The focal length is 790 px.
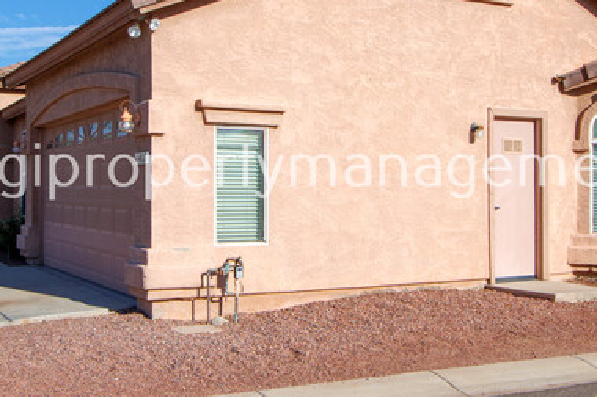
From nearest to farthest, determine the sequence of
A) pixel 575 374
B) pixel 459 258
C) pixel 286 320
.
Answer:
pixel 575 374, pixel 286 320, pixel 459 258

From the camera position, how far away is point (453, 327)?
9310 mm

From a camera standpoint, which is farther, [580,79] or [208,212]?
[580,79]

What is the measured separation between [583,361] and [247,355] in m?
3.46

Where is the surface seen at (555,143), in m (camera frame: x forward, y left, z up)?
(11.96, -3.88, 0.83)

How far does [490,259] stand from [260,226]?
3.61 metres

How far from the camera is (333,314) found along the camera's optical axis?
9.59 meters

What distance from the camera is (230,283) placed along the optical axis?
9617mm

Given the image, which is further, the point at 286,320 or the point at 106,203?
the point at 106,203

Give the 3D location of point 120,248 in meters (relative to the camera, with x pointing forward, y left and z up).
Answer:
(10.69, 2.40, -0.67)

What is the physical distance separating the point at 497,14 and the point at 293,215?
14.6 feet

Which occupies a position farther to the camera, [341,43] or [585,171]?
[585,171]

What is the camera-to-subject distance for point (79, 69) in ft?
39.1

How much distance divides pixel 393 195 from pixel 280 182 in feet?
5.56

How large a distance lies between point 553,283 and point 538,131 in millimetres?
2273

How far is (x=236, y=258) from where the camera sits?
955 cm

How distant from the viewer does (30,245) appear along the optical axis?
1436cm

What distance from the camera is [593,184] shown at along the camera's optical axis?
12.1m

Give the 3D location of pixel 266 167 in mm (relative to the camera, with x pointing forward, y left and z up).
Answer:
(9867, 402, 394)

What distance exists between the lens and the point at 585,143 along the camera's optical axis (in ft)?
39.6

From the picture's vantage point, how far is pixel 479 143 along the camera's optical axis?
11344mm

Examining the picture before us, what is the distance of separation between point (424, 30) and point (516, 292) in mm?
3849

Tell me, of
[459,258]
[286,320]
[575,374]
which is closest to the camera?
[575,374]
